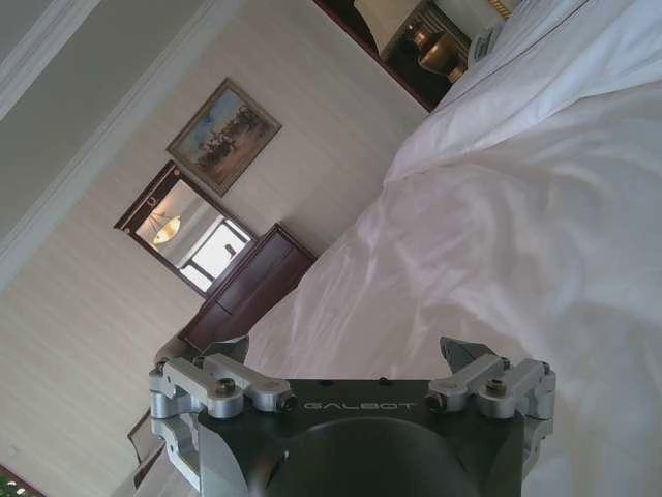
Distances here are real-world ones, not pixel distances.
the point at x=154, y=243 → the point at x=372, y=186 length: 1.9 m.
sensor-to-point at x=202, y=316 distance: 3.1 m.
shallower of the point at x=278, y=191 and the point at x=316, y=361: The point at x=316, y=361.
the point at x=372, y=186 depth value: 3.5 m.
